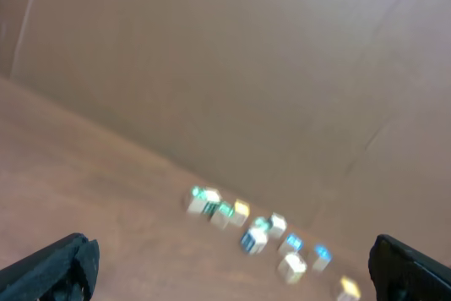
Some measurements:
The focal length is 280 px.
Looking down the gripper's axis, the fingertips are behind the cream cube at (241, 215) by 34.5 centimeters.
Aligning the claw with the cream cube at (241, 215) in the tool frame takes 3.2 centimeters right and 26.3 centimeters down.
